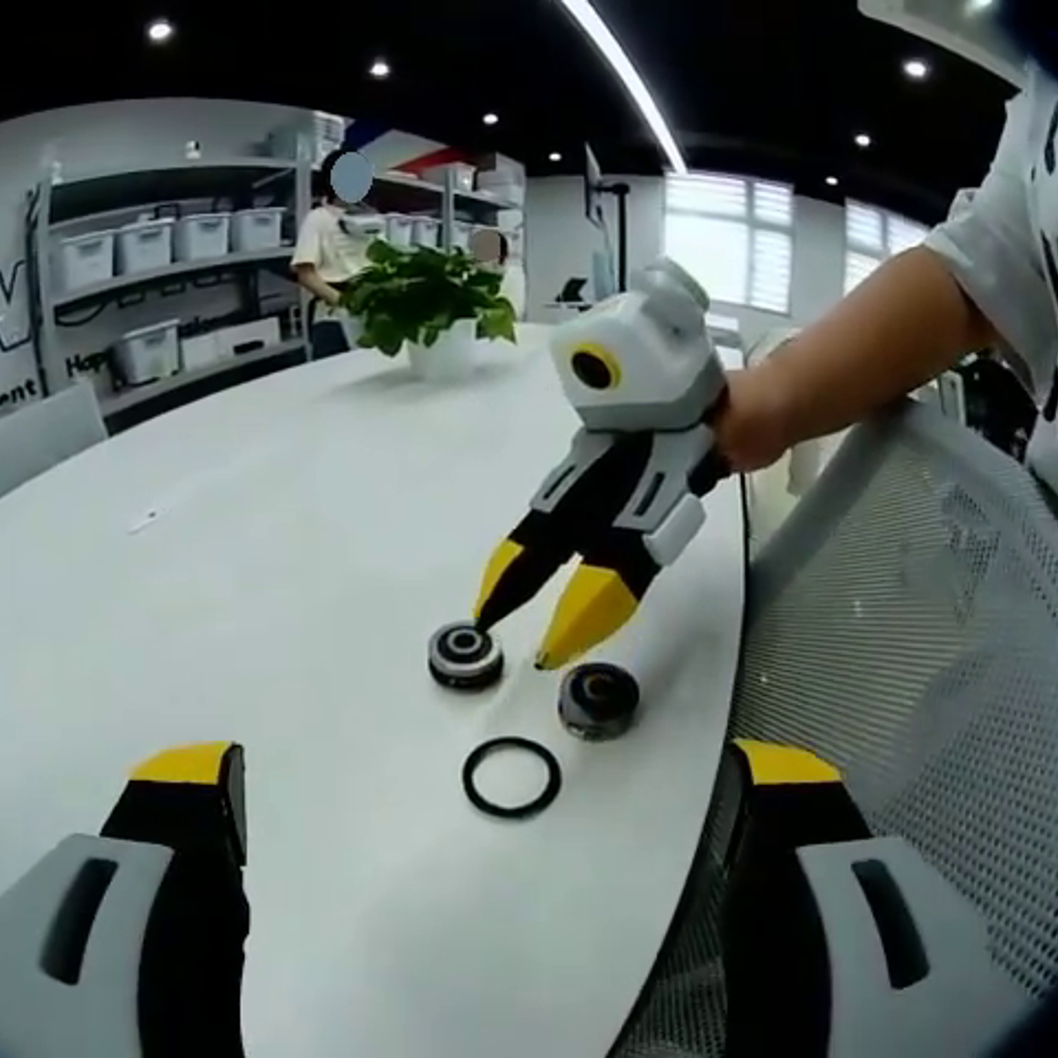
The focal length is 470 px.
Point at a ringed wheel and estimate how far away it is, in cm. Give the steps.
Location: (463, 653)
Opposite edges: (428, 655), (501, 655)
Apparent span = 501 − 428 = 73 px
True span ≈ 4.0 cm
Distance from the camera = focal length × true span / apparent span = 470 × 4.0 / 73 = 25.8 cm
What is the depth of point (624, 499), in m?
0.25
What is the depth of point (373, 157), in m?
2.75
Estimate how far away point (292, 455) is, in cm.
56.9
